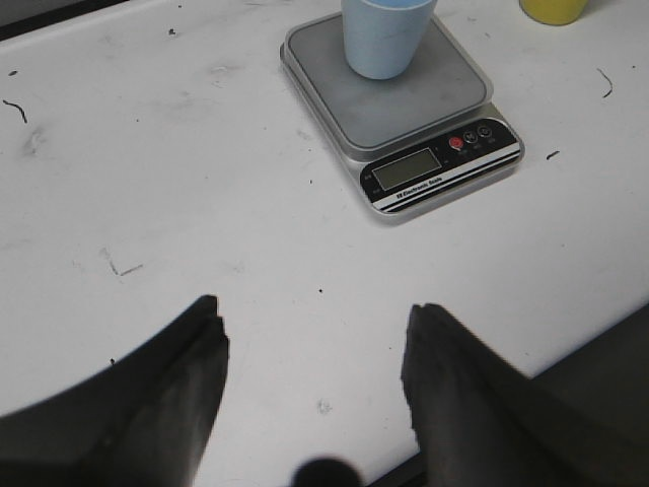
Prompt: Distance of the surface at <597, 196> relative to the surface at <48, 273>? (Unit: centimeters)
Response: Around 44.1 centimetres

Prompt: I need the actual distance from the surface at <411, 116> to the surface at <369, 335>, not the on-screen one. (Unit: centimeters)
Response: Around 17.9 centimetres

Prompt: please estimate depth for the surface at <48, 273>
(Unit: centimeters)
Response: Around 37.1 centimetres

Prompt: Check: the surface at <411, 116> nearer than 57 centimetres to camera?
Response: Yes

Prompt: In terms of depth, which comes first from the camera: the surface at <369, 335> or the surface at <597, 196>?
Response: The surface at <369, 335>

